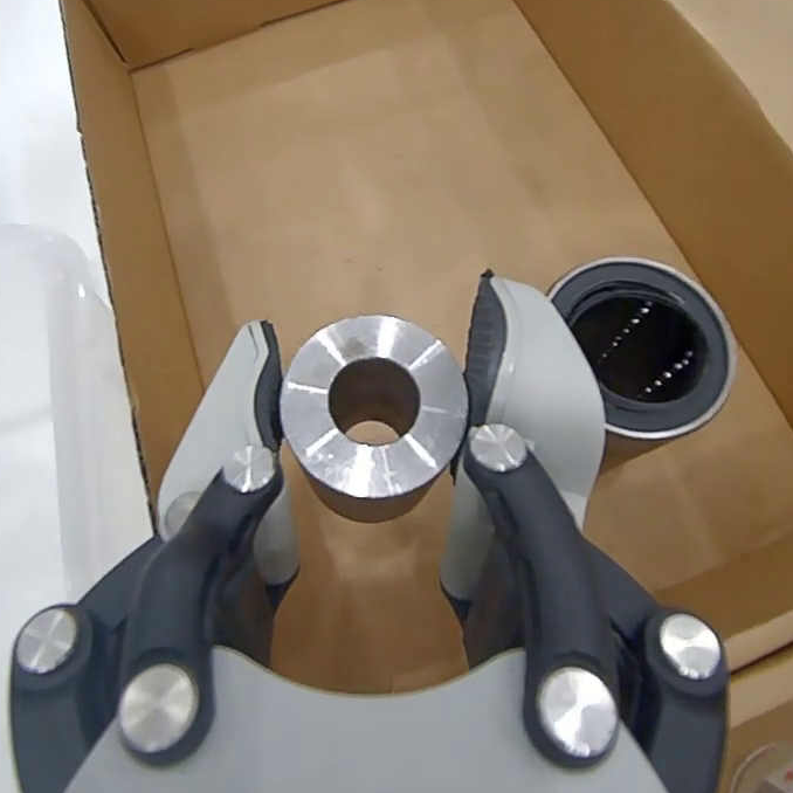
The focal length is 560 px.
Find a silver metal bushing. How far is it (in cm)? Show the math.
Location: (373, 366)
Opposite edges: (310, 479), (435, 338)
Size in the image = √((435 - 310)² + (479 - 338)²) = 188 px
Real size ≈ 3.7 cm
Distance from the camera = focal length · real size / size in the image = 560 · 3.7 / 188 = 11.0 cm
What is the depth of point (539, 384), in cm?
9.8
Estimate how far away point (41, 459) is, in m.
0.216
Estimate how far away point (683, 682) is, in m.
0.065
